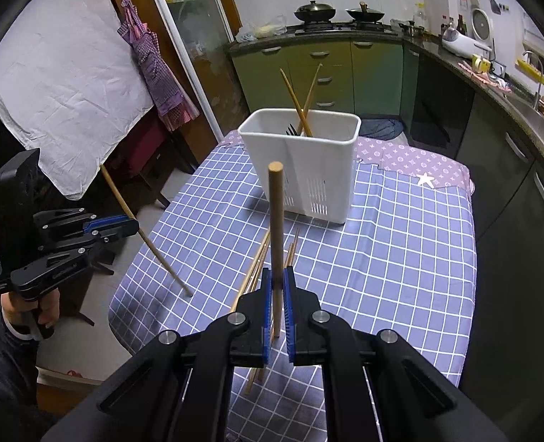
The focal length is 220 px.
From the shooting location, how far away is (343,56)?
1.177 metres

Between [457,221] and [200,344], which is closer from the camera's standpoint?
[200,344]

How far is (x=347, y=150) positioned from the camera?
0.209 metres

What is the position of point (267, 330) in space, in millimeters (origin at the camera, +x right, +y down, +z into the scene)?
(-2, 42, 77)

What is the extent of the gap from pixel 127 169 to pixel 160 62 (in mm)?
697

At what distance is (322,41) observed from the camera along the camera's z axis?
3.647 ft

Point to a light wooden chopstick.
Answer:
(276,219)

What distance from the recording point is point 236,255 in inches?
13.45

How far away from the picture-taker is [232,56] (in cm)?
129.7

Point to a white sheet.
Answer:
[62, 87]

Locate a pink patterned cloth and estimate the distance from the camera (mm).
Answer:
(411,154), 380 mm

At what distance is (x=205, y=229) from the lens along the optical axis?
388 millimetres

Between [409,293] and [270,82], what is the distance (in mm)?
1709

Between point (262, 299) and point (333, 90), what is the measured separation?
5.828 feet

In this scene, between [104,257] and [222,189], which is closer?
[222,189]

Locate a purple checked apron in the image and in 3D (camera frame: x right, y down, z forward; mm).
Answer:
[153,76], at (-648, -790, 880)

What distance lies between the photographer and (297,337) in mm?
73

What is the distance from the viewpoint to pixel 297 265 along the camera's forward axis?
0.309 meters

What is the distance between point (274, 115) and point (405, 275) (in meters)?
0.287

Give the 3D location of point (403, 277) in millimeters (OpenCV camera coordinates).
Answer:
(181, 78, 258)

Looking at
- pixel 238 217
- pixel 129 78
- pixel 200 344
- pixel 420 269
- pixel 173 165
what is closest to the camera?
pixel 200 344
